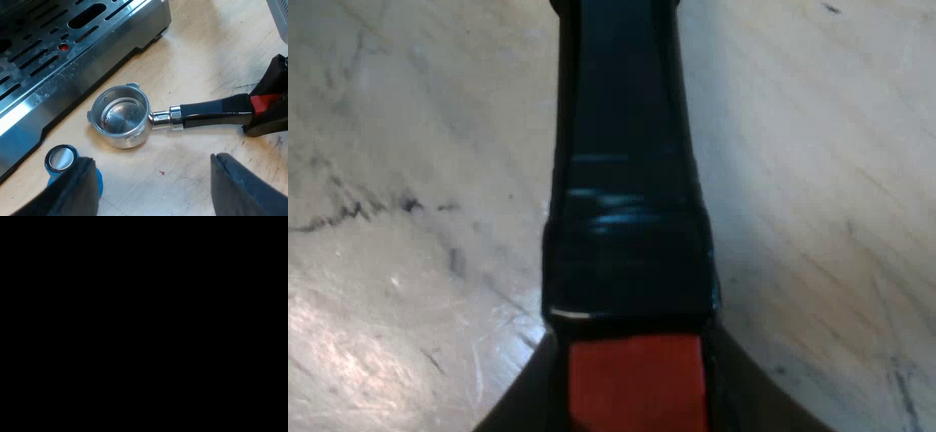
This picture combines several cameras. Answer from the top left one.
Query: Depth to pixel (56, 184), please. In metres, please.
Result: 0.091 metres.
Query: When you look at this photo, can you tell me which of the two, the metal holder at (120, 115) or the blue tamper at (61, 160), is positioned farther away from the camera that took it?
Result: The metal holder.
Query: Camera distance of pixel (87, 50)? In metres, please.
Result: 0.296 metres.
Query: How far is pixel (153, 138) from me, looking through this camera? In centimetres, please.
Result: 30.0 centimetres.
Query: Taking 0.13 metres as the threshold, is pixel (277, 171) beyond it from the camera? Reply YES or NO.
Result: YES.
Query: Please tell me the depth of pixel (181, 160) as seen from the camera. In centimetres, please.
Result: 28.5 centimetres.
